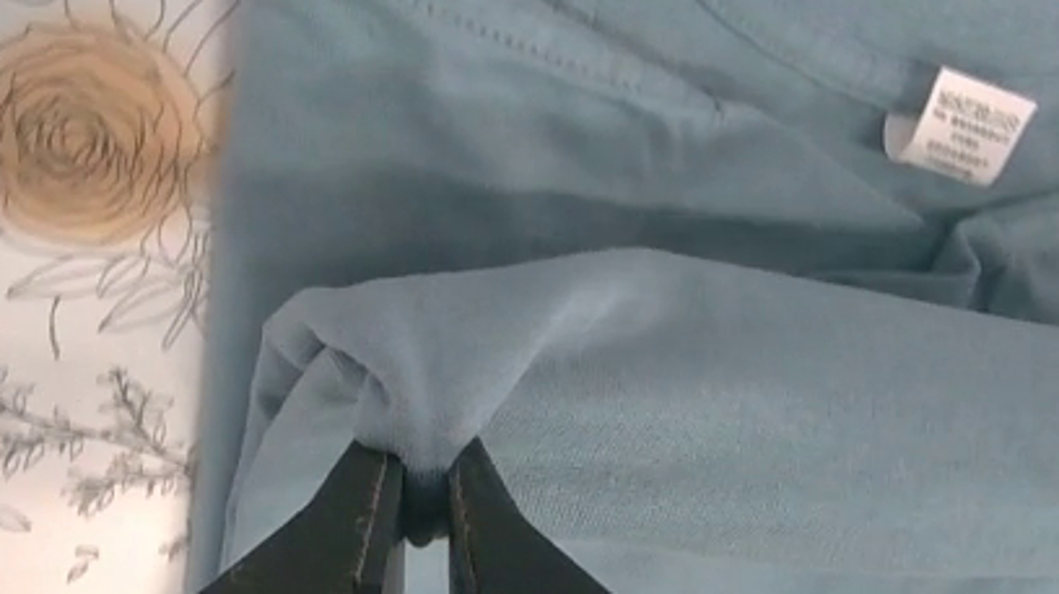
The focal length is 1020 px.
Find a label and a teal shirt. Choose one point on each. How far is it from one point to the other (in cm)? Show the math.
Label: pixel (972, 125), depth ≈ 21.1 cm
Teal shirt: pixel (567, 203), depth ≈ 20.3 cm
Offset in the image plane ≈ 8.8 cm
Depth offset = 21.1 - 20.3 = 0.8 cm
Straight-line distance = sqrt(offset in the image plane^2 + depth offset^2) = sqrt(8.8^2 + 0.8^2) = 8.8 cm
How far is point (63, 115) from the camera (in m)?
0.169
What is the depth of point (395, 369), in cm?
14.6
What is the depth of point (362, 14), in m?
0.172
